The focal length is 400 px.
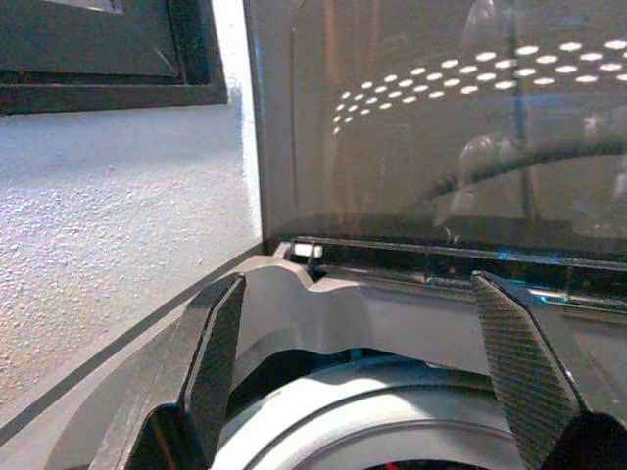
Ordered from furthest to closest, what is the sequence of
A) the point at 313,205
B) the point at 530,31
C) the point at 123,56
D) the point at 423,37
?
1. the point at 123,56
2. the point at 313,205
3. the point at 423,37
4. the point at 530,31

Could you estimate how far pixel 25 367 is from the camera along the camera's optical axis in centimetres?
35.2

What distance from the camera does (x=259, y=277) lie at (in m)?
0.355

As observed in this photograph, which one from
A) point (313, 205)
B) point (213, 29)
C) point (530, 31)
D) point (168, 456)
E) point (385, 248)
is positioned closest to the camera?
point (168, 456)

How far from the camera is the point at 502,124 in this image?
0.934 feet

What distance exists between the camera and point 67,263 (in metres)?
0.377

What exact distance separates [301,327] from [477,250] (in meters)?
0.168

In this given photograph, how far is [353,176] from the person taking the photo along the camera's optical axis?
1.148ft

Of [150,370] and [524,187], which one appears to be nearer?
[150,370]

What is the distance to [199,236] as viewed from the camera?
51.6 cm

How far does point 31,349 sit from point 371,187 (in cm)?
34.0

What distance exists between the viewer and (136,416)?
64 millimetres

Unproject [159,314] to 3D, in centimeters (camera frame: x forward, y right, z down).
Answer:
(29.6, -11.9, 6.4)

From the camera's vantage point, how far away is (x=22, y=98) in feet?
1.061

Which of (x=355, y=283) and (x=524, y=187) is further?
(x=355, y=283)

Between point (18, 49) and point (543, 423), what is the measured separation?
0.462 m

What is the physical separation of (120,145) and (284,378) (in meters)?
0.295

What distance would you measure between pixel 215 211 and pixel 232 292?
45.6 centimetres

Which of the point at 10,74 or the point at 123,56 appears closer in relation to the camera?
the point at 10,74

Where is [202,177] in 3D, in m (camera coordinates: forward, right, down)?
(0.515, -0.150, -0.069)

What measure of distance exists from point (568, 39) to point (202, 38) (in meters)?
0.405

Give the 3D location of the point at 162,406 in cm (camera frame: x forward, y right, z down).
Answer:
(6.6, -2.6, 3.0)

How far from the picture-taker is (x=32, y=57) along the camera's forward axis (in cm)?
36.2
